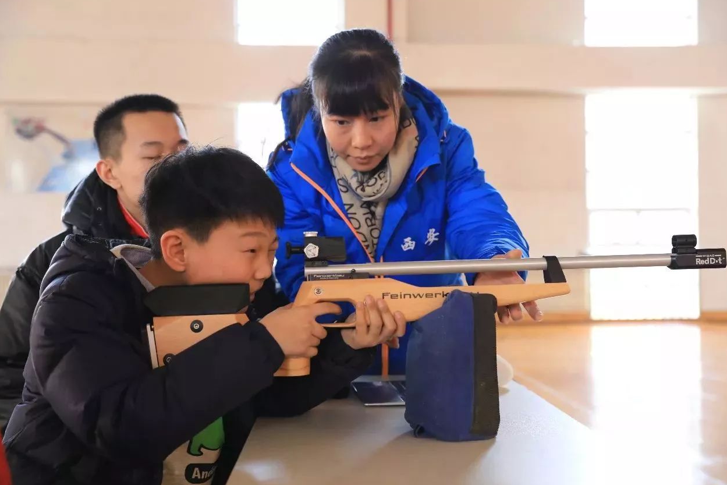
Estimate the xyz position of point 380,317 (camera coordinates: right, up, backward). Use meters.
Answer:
(0.03, -0.14, -1.24)

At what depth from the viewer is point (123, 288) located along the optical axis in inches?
46.7

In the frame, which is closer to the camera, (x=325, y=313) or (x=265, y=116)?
(x=325, y=313)

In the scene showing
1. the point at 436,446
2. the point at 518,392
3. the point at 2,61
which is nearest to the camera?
the point at 436,446

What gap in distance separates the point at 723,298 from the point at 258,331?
7.84m

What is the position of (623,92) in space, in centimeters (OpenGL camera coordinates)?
(285, 164, -736)

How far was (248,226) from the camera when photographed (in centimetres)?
128

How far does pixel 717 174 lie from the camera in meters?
7.71

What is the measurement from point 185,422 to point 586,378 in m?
3.95

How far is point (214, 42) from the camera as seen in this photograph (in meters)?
6.88

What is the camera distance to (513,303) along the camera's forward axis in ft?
4.23

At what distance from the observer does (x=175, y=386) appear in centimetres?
104

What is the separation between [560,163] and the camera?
7.47 meters

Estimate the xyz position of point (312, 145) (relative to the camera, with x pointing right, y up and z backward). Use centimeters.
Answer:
(-14, 26, -180)

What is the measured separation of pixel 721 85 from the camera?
735cm

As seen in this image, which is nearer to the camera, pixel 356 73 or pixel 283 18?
pixel 356 73

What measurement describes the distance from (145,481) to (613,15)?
7780 mm

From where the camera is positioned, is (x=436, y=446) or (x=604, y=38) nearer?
(x=436, y=446)

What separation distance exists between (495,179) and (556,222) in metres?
0.84

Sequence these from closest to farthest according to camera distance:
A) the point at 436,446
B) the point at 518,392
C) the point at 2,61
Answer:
the point at 436,446, the point at 518,392, the point at 2,61

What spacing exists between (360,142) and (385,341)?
1.88ft

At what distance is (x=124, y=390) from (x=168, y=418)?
0.08 m

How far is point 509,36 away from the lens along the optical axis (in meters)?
7.43
